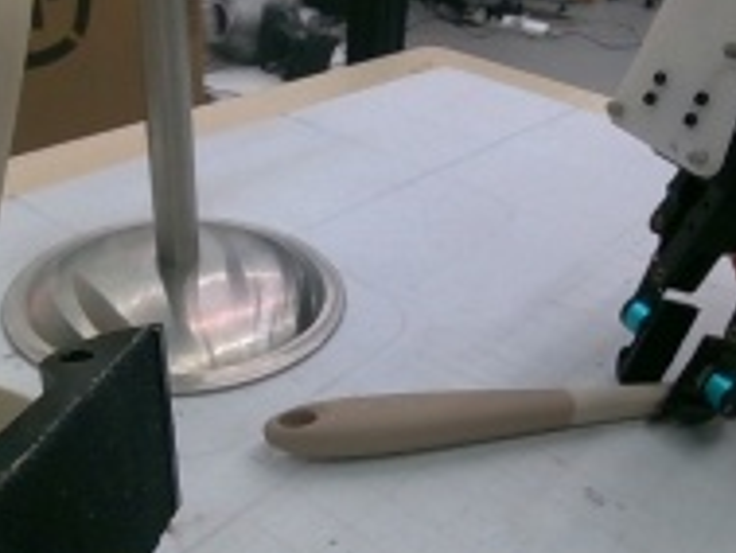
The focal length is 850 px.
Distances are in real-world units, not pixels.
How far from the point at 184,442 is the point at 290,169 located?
9.88 inches

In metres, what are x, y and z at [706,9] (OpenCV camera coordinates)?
(0.104, -0.082, 0.258)

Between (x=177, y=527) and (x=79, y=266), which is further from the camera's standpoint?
(x=79, y=266)

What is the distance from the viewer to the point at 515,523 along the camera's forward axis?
28.1 centimetres

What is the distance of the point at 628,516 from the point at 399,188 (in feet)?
0.89

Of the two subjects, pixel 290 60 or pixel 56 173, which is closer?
pixel 56 173

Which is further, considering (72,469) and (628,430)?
(628,430)

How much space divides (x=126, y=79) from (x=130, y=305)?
159.5 centimetres

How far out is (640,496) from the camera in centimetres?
29.6

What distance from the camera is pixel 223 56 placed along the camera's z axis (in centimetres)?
262.5

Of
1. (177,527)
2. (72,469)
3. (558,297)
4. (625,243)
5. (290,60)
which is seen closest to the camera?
(72,469)

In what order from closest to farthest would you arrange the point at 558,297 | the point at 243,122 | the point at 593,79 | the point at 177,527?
the point at 177,527
the point at 558,297
the point at 243,122
the point at 593,79

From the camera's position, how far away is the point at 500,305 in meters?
0.40

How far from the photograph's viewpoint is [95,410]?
8.2 centimetres

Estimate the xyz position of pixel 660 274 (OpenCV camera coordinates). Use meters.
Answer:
(0.120, -0.001, 0.340)

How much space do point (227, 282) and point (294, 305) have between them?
3.4 cm

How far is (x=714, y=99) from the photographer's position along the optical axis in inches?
9.99

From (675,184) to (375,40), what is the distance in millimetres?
1368

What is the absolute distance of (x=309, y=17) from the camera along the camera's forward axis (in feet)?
8.82

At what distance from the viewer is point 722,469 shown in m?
0.31

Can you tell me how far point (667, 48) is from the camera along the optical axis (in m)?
0.27

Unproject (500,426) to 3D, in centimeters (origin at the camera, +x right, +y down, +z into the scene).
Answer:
(5.0, 5.6, 31.2)
